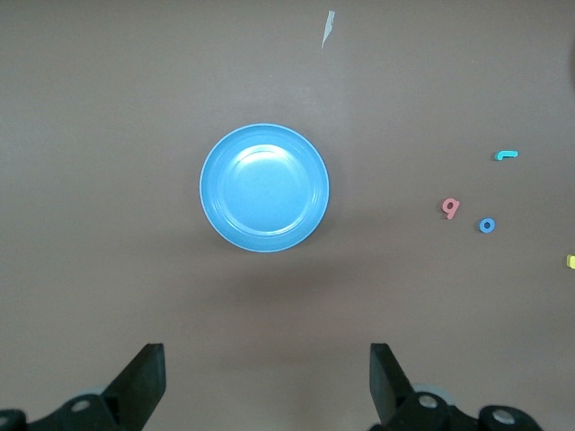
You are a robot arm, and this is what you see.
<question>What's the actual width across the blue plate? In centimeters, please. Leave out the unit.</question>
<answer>19.8</answer>
